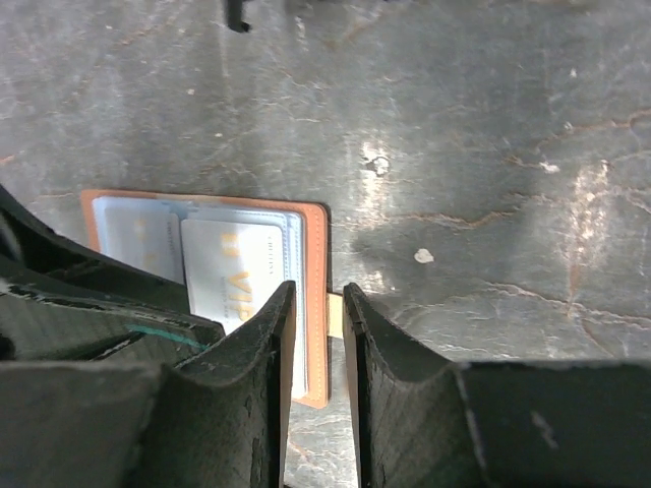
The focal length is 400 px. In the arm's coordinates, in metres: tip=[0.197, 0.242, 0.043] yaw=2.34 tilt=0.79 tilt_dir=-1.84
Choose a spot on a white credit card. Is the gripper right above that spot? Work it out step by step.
White credit card: at (234, 259)
Going straight down, the gripper lands at: (352, 269)
Offset right in the image ≈ -0.062 m
Offset up in the image ≈ -0.001 m
Image right, in the arm's axes = (cos(yaw), sin(yaw)) = (cos(2.34), sin(2.34)) = (-0.696, 0.718)
Image up, in the arm's axes = (-sin(yaw), cos(yaw)) = (-0.718, -0.696)
Move = offset right × image right + offset up × image up = -0.062 × (-0.696, 0.718) + (-0.001) × (-0.718, -0.696) = (0.044, -0.044) m
Target = tip + move = (0.197, 0.242) + (0.044, -0.044) = (0.241, 0.198) m
Length of the move = √(0.044² + (-0.044)²) = 0.062 m
Lined up (within 0.02 m)? 0.062 ≥ 0.02, so no
